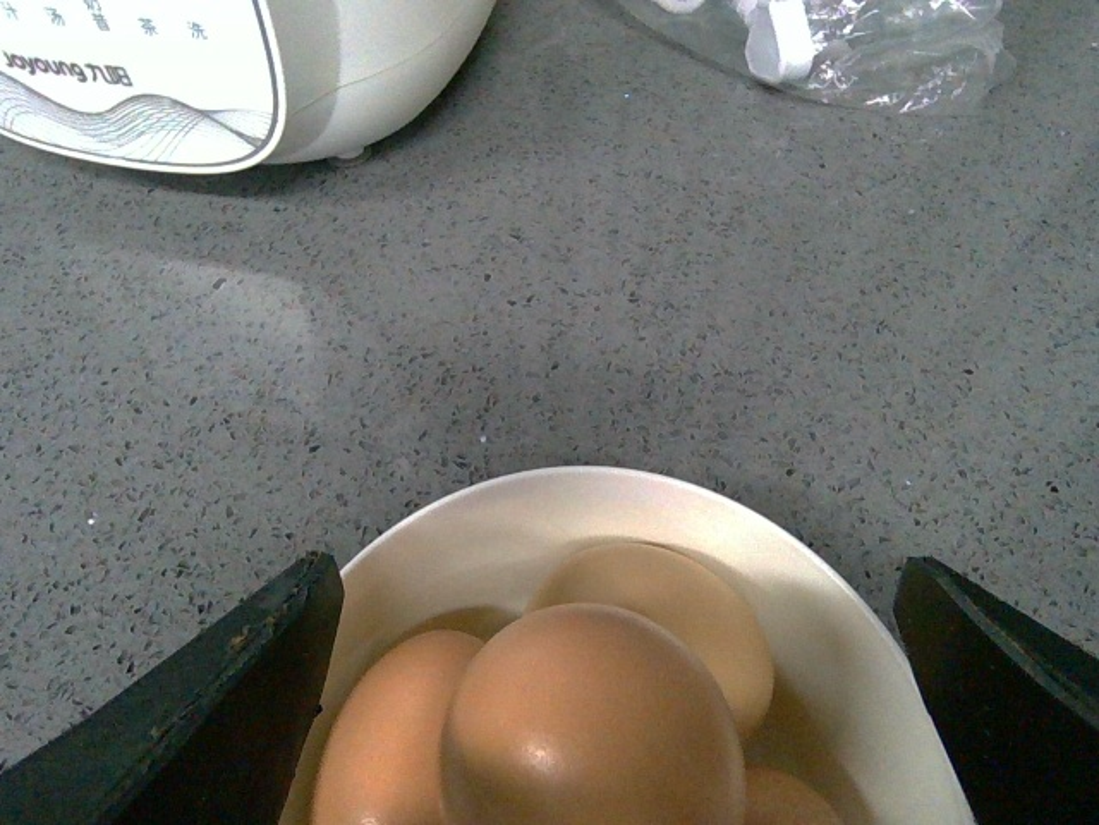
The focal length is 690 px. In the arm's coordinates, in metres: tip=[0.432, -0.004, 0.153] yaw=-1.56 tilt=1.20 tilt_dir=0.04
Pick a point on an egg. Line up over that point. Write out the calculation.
Egg: pixel (586, 721)
Going straight down, the gripper lands at: (597, 716)
Offset right in the picture ≈ -0.003 m
Offset up in the picture ≈ -0.023 m
Picture right, in the arm's axes = (cos(yaw), sin(yaw)) = (cos(-1.56), sin(-1.56)) = (0.011, -1.000)
Picture up, in the arm's axes = (-sin(yaw), cos(yaw)) = (1.000, 0.011)
Move = offset right × picture right + offset up × picture up = -0.003 × (0.011, -1.000) + (-0.023) × (1.000, 0.011) = (-0.023, 0.003) m
New position = tip + move = (0.432, -0.004) + (-0.023, 0.003) = (0.409, -0.001) m
Distance to move = √((-0.023)² + 0.003²) = 0.023 m
Lined up before moving (within 0.02 m)? 0.023 ≥ 0.02, so no
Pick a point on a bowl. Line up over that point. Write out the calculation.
Bowl: pixel (849, 726)
Going straight down, the gripper lands at: (597, 716)
Offset right in the picture ≈ 0.045 m
Offset up in the picture ≈ -0.010 m
Picture right, in the arm's axes = (cos(yaw), sin(yaw)) = (cos(-1.56), sin(-1.56)) = (0.011, -1.000)
Picture up, in the arm's axes = (-sin(yaw), cos(yaw)) = (1.000, 0.011)
Move = offset right × picture right + offset up × picture up = 0.045 × (0.011, -1.000) + (-0.010) × (1.000, 0.011) = (-0.010, -0.045) m
New position = tip + move = (0.432, -0.004) + (-0.010, -0.045) = (0.422, -0.049) m
Distance to move = √((-0.010)² + (-0.045)²) = 0.046 m
Lined up before moving (within 0.02 m)? 0.046 ≥ 0.02, so no
